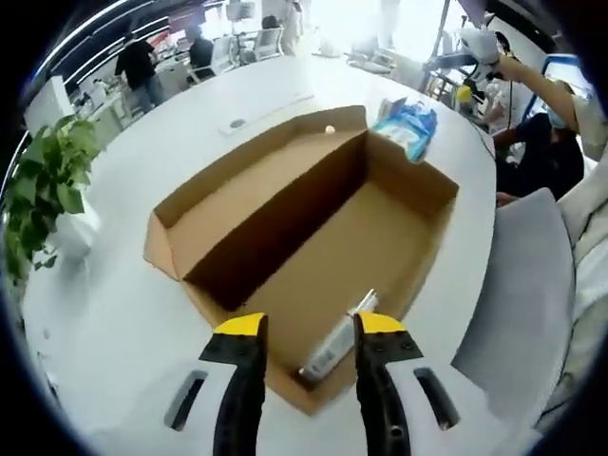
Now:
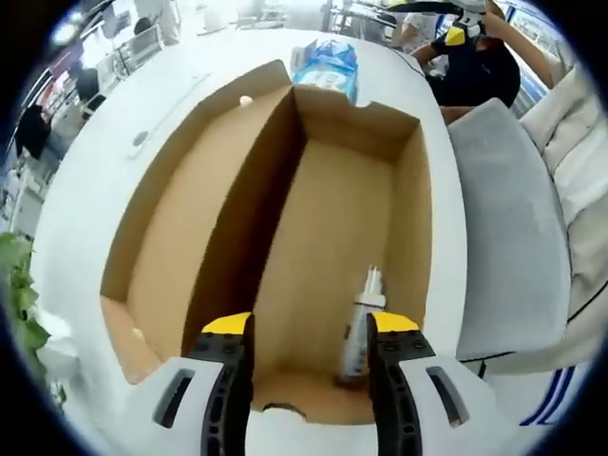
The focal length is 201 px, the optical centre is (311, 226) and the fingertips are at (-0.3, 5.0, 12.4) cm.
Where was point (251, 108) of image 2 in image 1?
[330, 137]
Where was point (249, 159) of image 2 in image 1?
[308, 174]
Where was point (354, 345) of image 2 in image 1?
[325, 348]
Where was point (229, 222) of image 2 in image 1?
[273, 214]
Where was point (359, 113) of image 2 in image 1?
[411, 168]
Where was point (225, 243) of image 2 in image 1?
[261, 231]
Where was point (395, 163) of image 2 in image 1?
[429, 220]
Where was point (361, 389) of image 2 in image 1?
[314, 387]
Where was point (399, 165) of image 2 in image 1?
[430, 222]
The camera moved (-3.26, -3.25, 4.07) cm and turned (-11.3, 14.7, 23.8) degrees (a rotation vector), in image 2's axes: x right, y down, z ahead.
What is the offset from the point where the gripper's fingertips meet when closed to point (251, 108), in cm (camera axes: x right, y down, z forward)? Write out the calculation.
Match in image 1: (330, 137)
Lens distortion: too large to triangulate
Depth by eye ≈ 19.7 cm
Right of the camera ≈ -7.0 cm
Down from the camera ≈ -13.6 cm
From the fingertips = (right, down, depth) − fingertips = (-7.0, -13.6, 19.7) − (-0.3, 5.0, 12.4) = (-6.7, -18.6, 7.3) cm
Between the fingers? no
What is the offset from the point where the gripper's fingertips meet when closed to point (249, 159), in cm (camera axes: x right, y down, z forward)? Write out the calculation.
Match in image 1: (308, 174)
Lens distortion: too large to triangulate
Depth by eye ≈ 14.7 cm
Right of the camera ≈ -4.9 cm
Down from the camera ≈ -5.3 cm
From the fingertips = (right, down, depth) − fingertips = (-4.9, -5.3, 14.7) − (-0.3, 5.0, 12.4) = (-4.6, -10.3, 2.3) cm
Between the fingers? no
